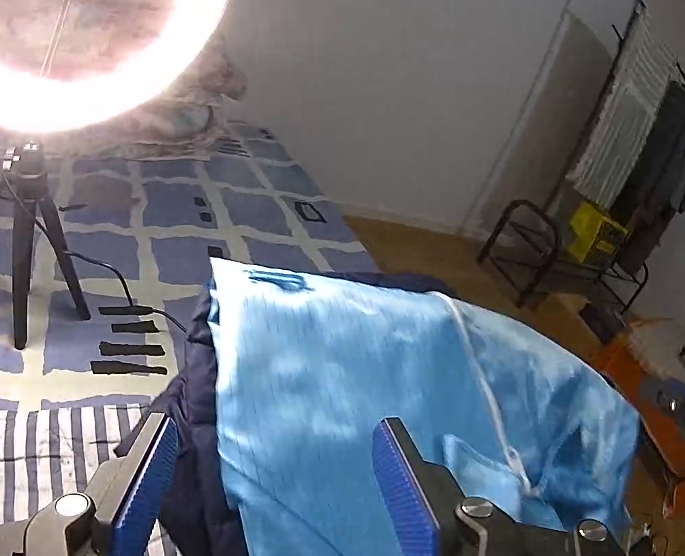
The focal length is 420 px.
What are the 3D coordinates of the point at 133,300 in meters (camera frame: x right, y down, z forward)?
(-0.244, 0.024, 0.450)

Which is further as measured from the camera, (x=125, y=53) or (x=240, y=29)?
(x=240, y=29)

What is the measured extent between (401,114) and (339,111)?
273 mm

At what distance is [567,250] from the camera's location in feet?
6.272

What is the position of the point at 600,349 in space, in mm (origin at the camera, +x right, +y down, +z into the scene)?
(1034, 245, 1412)

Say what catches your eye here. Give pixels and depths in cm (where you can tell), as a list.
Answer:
- dark navy garment (195, 487): 16.8 cm
- light blue zip-front garment (359, 433)

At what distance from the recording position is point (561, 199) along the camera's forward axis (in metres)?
1.907

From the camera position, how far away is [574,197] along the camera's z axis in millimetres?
1884

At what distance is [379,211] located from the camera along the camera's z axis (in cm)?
178.4

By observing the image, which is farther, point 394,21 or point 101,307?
point 394,21

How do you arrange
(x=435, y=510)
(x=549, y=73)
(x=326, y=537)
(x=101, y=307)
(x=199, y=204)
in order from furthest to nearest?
(x=549, y=73) > (x=199, y=204) > (x=101, y=307) > (x=326, y=537) > (x=435, y=510)

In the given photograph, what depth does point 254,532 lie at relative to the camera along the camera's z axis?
0.451 ft

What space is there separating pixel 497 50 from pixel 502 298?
1.050 metres

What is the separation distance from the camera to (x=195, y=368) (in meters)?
0.206

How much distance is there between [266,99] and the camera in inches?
50.14

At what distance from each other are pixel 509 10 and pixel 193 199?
1.583 m

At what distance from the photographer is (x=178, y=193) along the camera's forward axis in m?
0.687

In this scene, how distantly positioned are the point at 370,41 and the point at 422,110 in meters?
0.367
